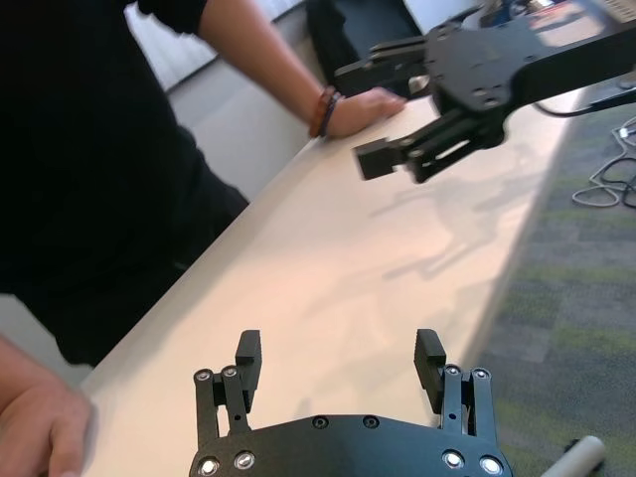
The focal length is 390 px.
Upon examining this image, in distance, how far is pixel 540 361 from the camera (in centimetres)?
97.5

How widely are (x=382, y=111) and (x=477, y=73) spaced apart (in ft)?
1.186

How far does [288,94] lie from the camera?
21.27 inches

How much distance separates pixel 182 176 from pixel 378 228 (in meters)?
0.322

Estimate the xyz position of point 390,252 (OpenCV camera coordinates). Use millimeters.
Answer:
(62, 8, 315)

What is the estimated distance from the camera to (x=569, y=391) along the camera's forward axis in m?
0.887

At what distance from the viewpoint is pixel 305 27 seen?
1620mm

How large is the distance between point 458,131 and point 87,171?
41.5 centimetres

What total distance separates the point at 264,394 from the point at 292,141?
56.49 inches

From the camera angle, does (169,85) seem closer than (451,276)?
No

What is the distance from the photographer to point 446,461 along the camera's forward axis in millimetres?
97

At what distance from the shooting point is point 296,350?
0.284 m

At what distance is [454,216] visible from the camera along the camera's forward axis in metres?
0.307

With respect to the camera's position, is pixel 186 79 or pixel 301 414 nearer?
pixel 301 414

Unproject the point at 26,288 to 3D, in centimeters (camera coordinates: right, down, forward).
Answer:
(-36.1, 5.8, 48.5)

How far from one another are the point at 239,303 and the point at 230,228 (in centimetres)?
19.8

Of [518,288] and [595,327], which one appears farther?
[518,288]

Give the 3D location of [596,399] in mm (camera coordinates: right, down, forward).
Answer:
(622, 346, 848)

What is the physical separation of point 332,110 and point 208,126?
0.925m

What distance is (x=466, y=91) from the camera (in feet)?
0.623

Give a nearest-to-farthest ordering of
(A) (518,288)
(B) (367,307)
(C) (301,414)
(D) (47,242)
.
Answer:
1. (C) (301,414)
2. (B) (367,307)
3. (D) (47,242)
4. (A) (518,288)

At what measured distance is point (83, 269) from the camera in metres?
0.490

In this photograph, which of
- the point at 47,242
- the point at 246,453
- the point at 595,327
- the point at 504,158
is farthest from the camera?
the point at 595,327
